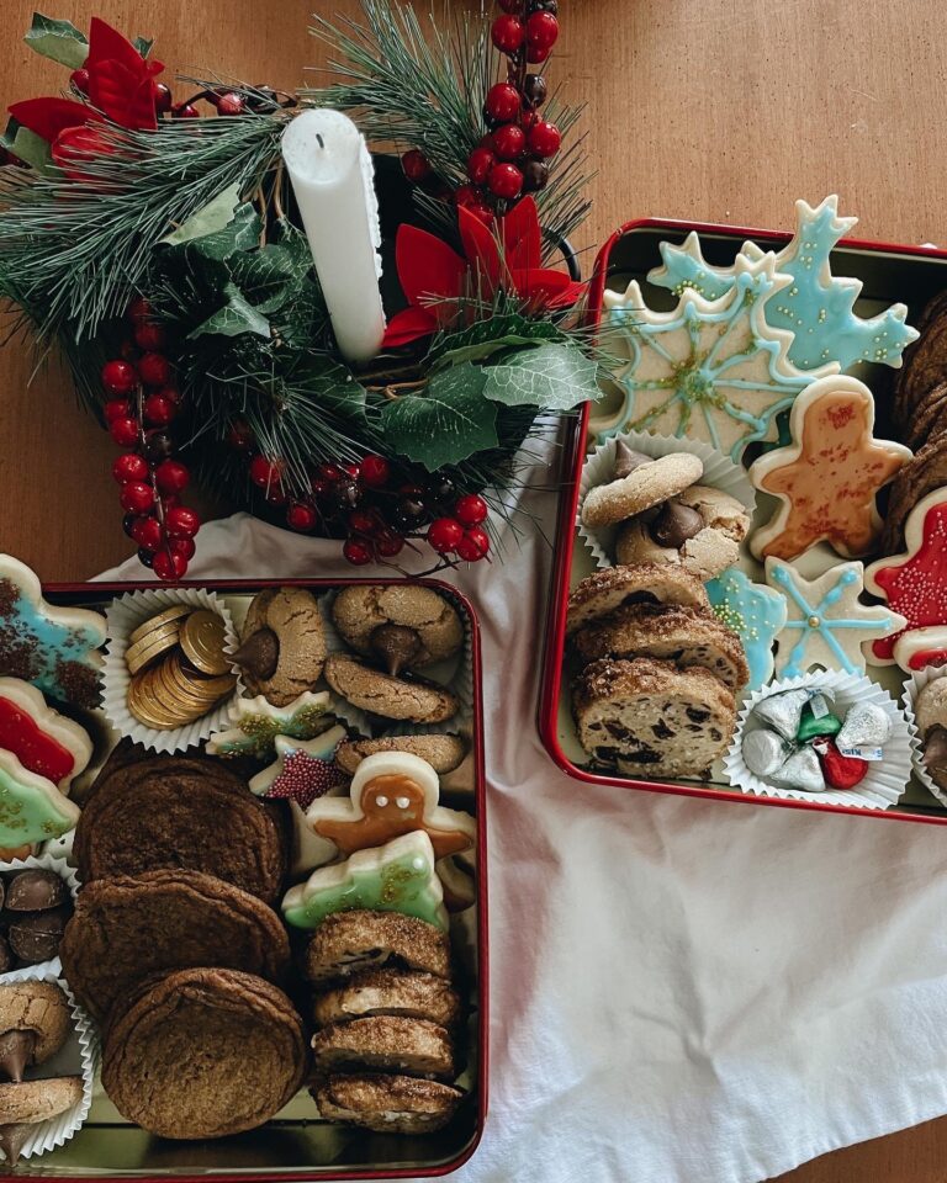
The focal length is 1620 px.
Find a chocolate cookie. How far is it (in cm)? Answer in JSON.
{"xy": [165, 934], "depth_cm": 61.7}
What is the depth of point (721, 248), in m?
0.67
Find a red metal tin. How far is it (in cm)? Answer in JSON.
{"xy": [296, 1131], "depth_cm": 63.5}
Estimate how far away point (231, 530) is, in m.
0.67
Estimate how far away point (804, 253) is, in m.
0.65
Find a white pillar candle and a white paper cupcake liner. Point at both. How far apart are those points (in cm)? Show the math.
White pillar candle: pixel (339, 223), depth ≈ 51.6 cm
White paper cupcake liner: pixel (845, 698), depth ≈ 66.9 cm
Offset in the image plane ≈ 25.4 cm
Depth offset = 66.9 − 51.6 = 15.3 cm
Distance = √(offset in the image plane² + depth offset²) = √(25.4² + 15.3²) = 29.7 cm
